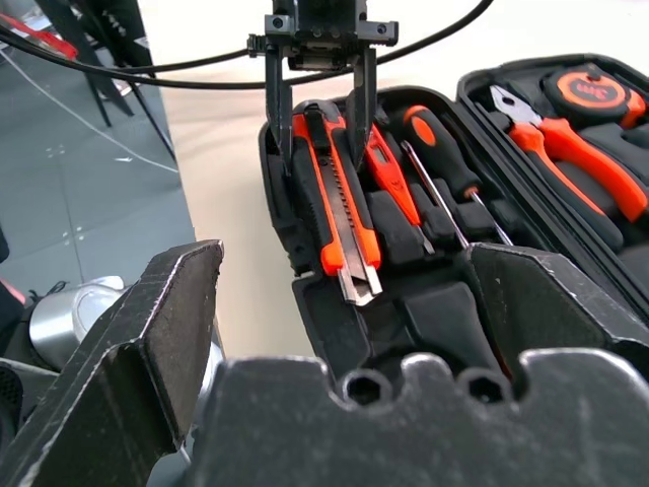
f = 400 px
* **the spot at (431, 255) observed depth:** 22 cm
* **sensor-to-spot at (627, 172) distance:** 24 cm
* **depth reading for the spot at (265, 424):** 5 cm
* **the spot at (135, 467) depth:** 6 cm
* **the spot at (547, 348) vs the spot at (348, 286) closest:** the spot at (547, 348)
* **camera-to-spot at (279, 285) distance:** 23 cm
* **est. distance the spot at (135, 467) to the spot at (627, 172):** 28 cm
